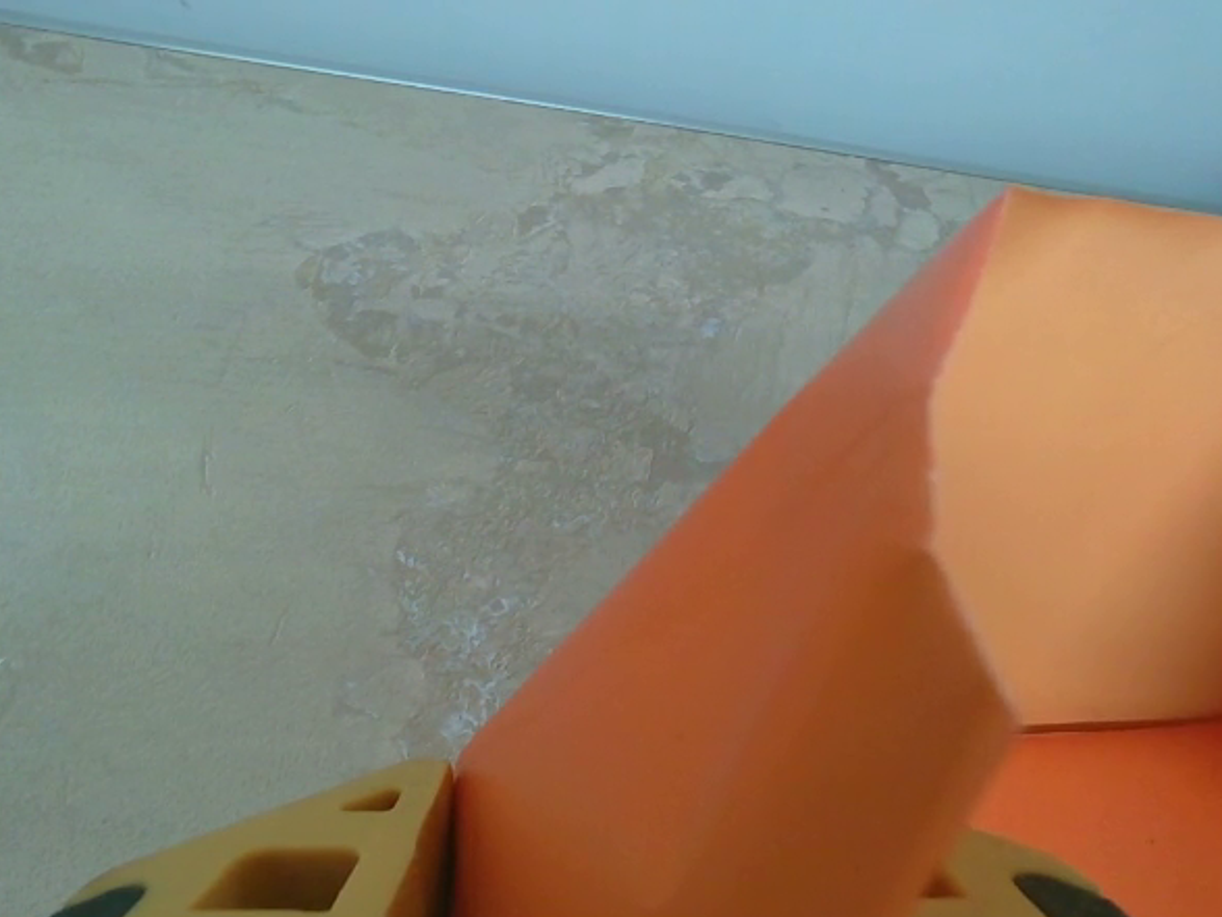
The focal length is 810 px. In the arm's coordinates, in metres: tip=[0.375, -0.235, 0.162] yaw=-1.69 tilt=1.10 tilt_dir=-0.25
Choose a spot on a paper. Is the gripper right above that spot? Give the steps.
Paper: pixel (780, 689)
Spot straight below the gripper: (570, 789)
Gap right in the image ≈ 0.003 m
Gap up in the image ≈ -0.006 m (as if seen from straight overhead; perspective puts the point's pixel above the landing spot)
Image right, in the arm's axes = (cos(yaw), sin(yaw)) = (cos(-1.69), sin(-1.69)) = (-0.119, -0.993)
Image up, in the arm's axes = (-sin(yaw), cos(yaw)) = (0.993, -0.119)
Move = gap right × image right + gap up × image up = 0.003 × (-0.119, -0.993) + (-0.006) × (0.993, -0.119) = (-0.006, -0.002) m
Goal = tip + move = (0.375, -0.235) + (-0.006, -0.002) = (0.369, -0.237) m
Length of the move = √((-0.006)² + (-0.002)²) = 0.006 m
Lined up (within 0.02 m)? 0.006 < 0.02, so yes
